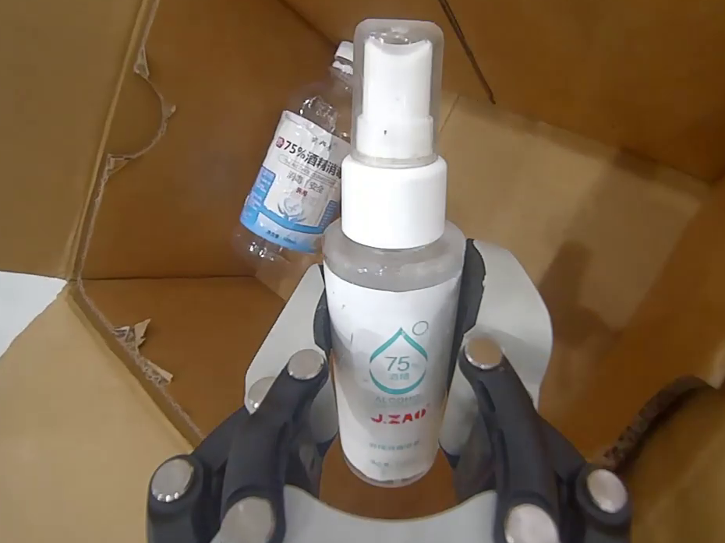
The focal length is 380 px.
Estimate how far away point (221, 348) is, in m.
0.25
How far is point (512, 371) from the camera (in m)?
0.08
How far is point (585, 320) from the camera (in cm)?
23.8
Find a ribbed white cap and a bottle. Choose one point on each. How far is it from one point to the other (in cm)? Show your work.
Ribbed white cap: pixel (390, 206), depth ≈ 9.4 cm
Bottle: pixel (393, 255), depth ≈ 9.9 cm
Difference across the image ≈ 1.2 cm
Depth difference = 9.9 - 9.4 = 0.5 cm
Distance = sqrt(difference across the image^2 + depth difference^2) = sqrt(1.2^2 + 0.5^2) = 1.3 cm
